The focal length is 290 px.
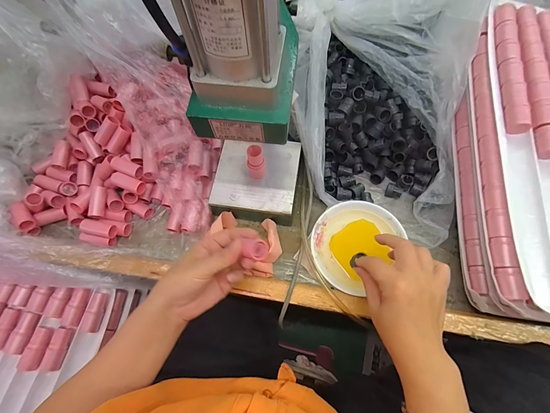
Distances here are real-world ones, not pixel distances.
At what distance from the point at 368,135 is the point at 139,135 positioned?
351 mm

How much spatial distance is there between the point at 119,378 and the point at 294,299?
0.707 feet

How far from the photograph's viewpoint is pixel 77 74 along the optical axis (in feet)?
1.58

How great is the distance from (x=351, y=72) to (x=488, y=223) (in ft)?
1.03

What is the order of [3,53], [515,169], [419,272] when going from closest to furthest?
1. [419,272]
2. [515,169]
3. [3,53]

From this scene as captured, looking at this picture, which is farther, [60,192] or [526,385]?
[60,192]

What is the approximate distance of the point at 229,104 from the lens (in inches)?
10.44

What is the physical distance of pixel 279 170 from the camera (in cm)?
42.9

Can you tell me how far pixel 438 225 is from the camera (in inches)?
16.53

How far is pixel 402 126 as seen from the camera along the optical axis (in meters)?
0.46

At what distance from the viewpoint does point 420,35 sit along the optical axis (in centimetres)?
42.1

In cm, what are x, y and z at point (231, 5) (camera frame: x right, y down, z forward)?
(-2.7, -12.7, 18.2)

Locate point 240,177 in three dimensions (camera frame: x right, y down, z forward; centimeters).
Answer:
(-5.2, -4.3, 43.2)

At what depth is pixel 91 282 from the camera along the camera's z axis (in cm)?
39.5

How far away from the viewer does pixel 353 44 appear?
0.46m

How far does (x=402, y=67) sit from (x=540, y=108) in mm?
176

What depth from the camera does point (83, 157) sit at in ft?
1.60

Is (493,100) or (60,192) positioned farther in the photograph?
(60,192)

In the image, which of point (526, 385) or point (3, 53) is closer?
point (526, 385)

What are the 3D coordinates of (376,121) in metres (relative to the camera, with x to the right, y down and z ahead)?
(0.158, -0.132, 0.447)

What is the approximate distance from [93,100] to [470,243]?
618mm

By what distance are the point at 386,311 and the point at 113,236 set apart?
1.259ft

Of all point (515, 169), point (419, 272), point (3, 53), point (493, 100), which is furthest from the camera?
point (3, 53)
